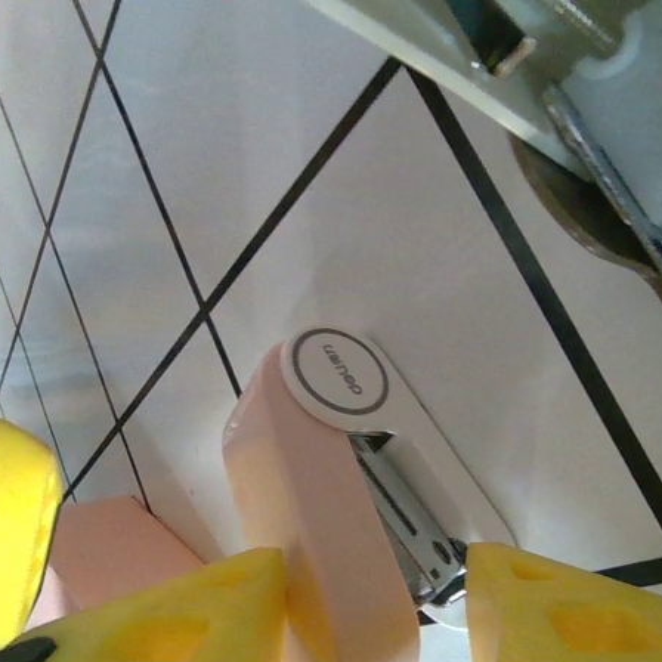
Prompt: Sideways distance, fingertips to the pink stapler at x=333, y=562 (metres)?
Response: left: 0.007 meters

